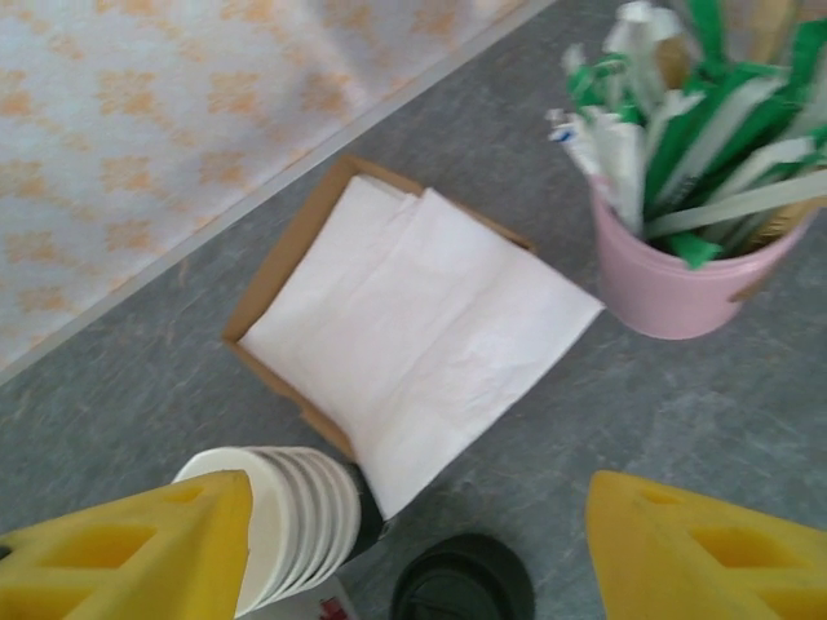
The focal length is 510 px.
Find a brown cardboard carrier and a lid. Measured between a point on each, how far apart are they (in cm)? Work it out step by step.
Brown cardboard carrier: at (297, 239), depth: about 48.8 cm
Lid: at (469, 578), depth: about 31.8 cm
Offset across the image: about 27.9 cm
Depth offset = 48.8 - 31.8 = 17.0 cm
Total distance = sqrt(offset across the image^2 + depth offset^2) = sqrt(27.9^2 + 17.0^2) = 32.7 cm
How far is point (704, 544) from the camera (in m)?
0.070
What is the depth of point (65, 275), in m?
0.596
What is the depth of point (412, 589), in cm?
32.7
